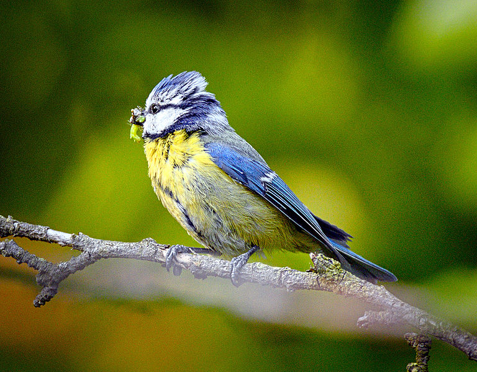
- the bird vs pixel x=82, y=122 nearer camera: The bird
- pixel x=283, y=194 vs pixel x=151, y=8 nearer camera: Pixel x=283, y=194
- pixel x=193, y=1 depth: 25.9 cm
